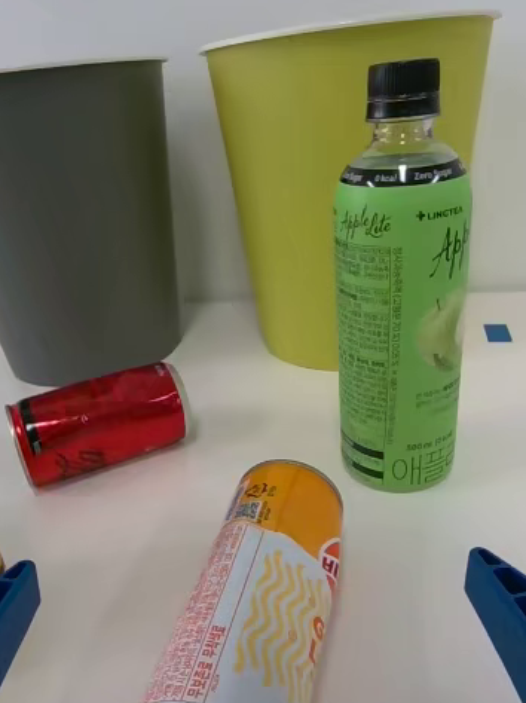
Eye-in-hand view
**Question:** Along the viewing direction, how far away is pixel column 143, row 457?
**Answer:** 0.372 metres

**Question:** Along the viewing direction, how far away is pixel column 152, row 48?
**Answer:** 0.537 metres

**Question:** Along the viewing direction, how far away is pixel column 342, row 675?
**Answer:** 0.217 metres

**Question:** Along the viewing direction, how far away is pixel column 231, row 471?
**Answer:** 0.348 metres

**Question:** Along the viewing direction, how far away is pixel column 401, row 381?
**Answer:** 0.286 metres

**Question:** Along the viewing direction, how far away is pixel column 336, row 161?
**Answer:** 0.383 metres

